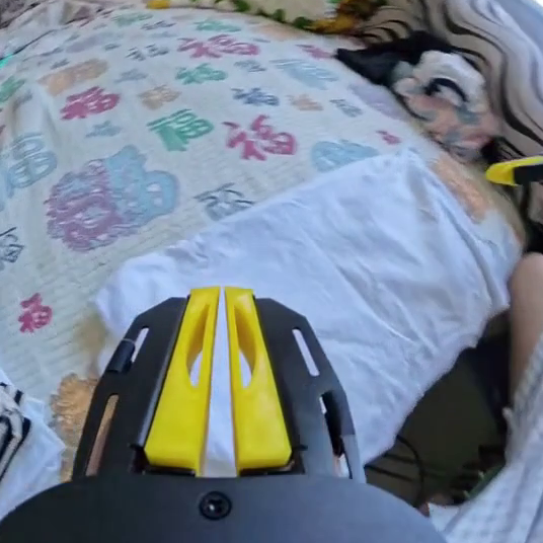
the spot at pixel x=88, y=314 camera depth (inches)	11.3
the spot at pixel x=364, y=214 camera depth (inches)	17.2
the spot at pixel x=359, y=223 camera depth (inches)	16.8
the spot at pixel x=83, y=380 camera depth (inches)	10.0
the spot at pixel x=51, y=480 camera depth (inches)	7.5
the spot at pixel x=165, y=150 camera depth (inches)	16.6
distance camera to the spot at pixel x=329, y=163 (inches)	18.7
